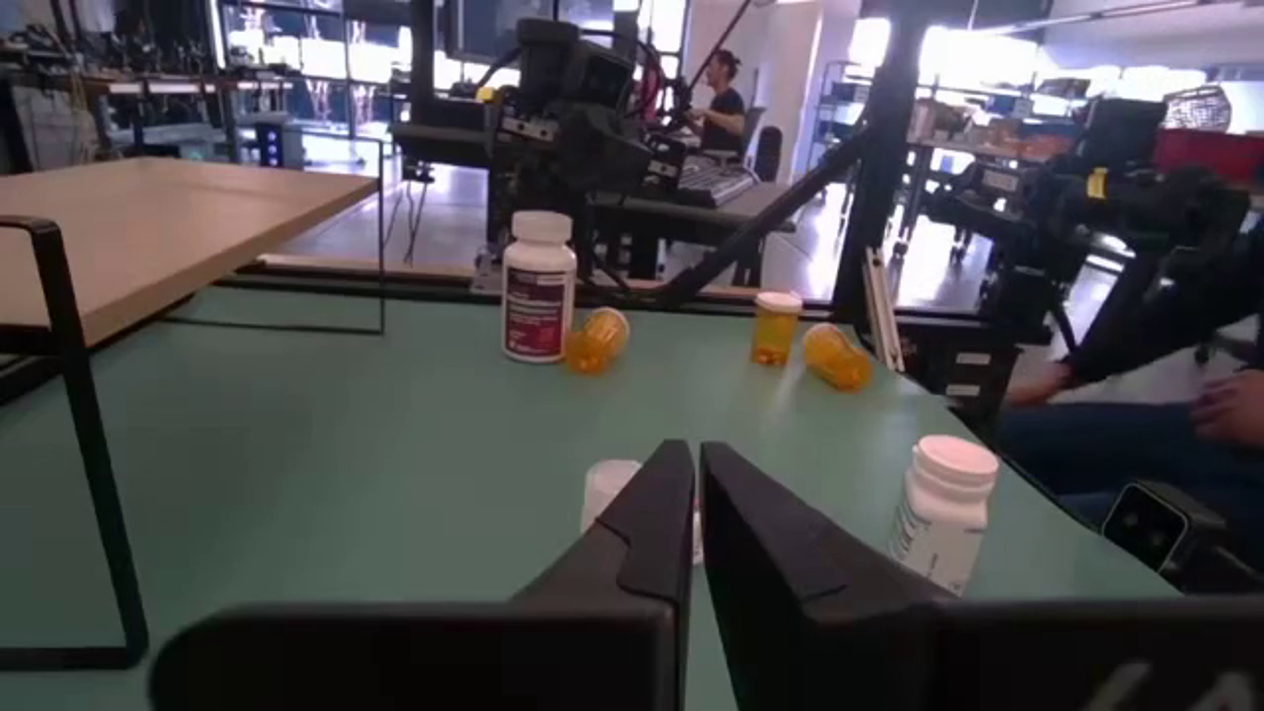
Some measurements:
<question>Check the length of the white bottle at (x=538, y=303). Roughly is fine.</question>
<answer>I'd say 13 cm.</answer>
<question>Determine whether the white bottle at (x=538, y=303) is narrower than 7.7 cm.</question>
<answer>Yes.</answer>
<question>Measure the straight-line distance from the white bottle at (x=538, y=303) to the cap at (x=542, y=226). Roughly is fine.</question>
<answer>Just about 7 cm.</answer>
